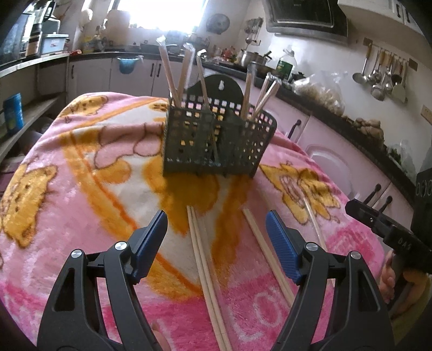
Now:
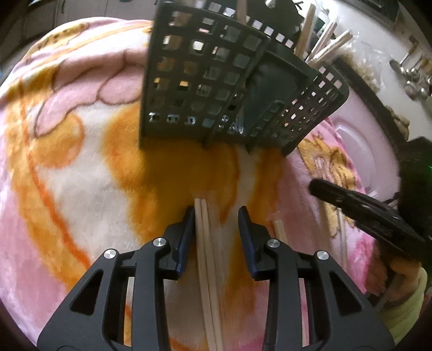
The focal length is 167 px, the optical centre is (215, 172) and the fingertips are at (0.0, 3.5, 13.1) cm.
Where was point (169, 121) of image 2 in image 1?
[177, 161]
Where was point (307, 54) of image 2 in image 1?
[253, 108]
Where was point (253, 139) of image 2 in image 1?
[225, 168]
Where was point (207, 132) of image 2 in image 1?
[197, 166]
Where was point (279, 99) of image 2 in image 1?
[231, 141]
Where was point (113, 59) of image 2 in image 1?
[138, 129]
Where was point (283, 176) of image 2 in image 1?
[251, 189]
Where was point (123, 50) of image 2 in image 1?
[143, 124]
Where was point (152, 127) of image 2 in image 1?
[169, 164]
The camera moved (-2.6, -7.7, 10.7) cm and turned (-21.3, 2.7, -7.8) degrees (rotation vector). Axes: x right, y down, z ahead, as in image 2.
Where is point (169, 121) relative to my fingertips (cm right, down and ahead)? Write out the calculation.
Match in image 1: (177, 161)
Lens distortion: small
Without the rotation = (177, 161) rotated by (21.3, -2.7, 7.8) degrees = (171, 87)
Disparity in y = 87 − 121 = -34 px
Pixels from centre = 87 − 172 = -85 px
Depth = (focal length × move down − pixels from centre × move ahead) ÷ disparity = (167 × (-7.7) − (-85) × 10.7) ÷ (-34) = (-1285.9 − (-909.5)) ÷ (-34) = -376.4 ÷ (-34) = 11.1 cm
Right of the camera ≈ -3.3 cm
Down from the camera ≈ -3.6 cm
From the fingertips = (right, down, depth) − fingertips = (-3.3, -3.6, 11.1) − (0.0, 3.5, 13.1) = (-3.3, -7.1, -2.0) cm
Between the fingers? no
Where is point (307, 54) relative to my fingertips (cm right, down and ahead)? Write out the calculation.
Match in image 1: (253, 108)
Lens distortion: too large to triangulate
Depth by eye ≈ 14.0 cm
Right of the camera ≈ 11.1 cm
Down from the camera ≈ -14.1 cm
From the fingertips = (right, down, depth) − fingertips = (11.1, -14.1, 14.0) − (0.0, 3.5, 13.1) = (11.1, -17.6, 0.9) cm
Between the fingers? no
